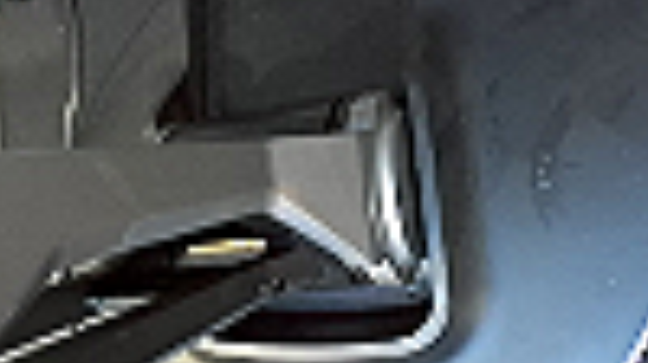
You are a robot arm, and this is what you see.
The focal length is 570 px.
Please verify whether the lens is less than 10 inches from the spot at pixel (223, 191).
Yes.
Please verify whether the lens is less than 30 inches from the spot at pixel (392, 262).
Yes.
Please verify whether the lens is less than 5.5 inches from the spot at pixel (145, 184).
No.
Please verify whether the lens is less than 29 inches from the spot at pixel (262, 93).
Yes.
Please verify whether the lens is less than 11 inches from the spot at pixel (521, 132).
No.
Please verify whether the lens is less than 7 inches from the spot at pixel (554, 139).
No.
